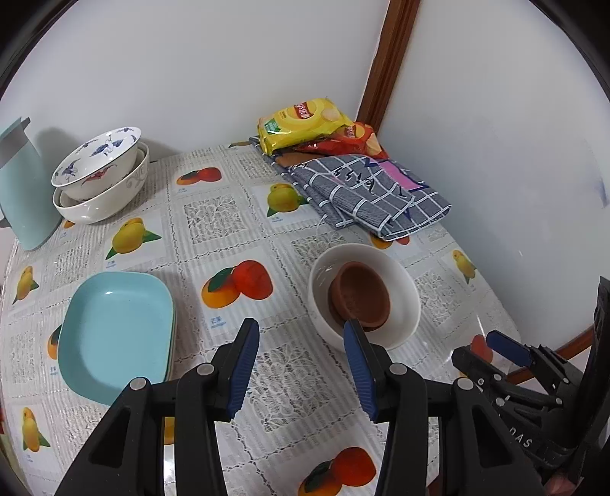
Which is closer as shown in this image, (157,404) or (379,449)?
(157,404)

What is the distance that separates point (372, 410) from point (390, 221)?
332 millimetres

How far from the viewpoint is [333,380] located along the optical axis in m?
0.218

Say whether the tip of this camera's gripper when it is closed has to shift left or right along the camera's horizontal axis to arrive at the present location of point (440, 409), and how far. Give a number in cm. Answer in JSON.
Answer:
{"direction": "right", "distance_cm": 5.0}

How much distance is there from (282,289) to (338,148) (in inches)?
13.34

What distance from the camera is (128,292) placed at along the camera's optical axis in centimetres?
20.8

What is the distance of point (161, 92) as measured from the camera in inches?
11.82

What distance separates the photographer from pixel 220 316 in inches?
9.41

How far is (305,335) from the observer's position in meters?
0.244

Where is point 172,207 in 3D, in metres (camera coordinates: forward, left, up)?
(0.314, 0.197, 0.089)

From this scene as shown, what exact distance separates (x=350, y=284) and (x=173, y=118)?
46.2cm

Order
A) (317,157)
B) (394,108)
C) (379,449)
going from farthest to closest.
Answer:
(394,108) → (317,157) → (379,449)

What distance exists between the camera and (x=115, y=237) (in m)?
0.258

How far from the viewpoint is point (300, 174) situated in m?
0.350

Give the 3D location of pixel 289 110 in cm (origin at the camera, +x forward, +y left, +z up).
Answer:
(40.4, 2.4, 31.6)

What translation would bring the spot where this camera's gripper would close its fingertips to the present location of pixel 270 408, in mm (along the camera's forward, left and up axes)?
(61, 29, -100)

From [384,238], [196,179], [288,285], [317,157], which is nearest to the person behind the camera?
[288,285]

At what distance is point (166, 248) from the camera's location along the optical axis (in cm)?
27.3

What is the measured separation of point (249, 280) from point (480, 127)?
22.27 inches

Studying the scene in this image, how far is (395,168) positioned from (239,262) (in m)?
0.365

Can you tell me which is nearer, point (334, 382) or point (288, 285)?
point (334, 382)

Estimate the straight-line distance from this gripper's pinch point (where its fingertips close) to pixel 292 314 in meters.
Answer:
0.128

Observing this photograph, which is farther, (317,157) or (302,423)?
(317,157)

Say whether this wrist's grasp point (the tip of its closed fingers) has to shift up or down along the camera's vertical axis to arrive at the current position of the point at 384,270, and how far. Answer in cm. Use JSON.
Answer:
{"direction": "up", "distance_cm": 2.9}

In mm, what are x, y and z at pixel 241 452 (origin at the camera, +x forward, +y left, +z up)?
(160, 55, -172)

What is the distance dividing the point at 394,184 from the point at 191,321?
1.315 ft

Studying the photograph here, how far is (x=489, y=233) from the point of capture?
417mm
